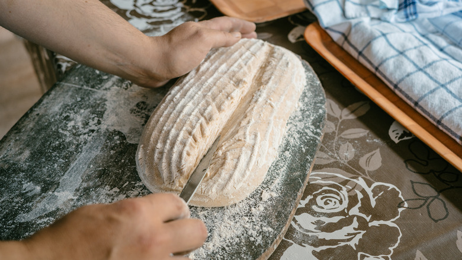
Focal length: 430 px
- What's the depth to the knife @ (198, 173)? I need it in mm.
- It's roughly 510 millimeters from the lens.
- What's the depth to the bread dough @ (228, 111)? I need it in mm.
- It's roughly 587 millimeters from the lens.
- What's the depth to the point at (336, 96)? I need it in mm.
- It's roughly 698 millimeters from the lens.
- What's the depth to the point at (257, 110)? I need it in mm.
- It's roughly 585 millimeters from the lens.
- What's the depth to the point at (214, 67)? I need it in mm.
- It's roughly 626 millimeters from the lens.
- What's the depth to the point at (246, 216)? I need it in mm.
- It's roughly 515 millimeters from the lens.
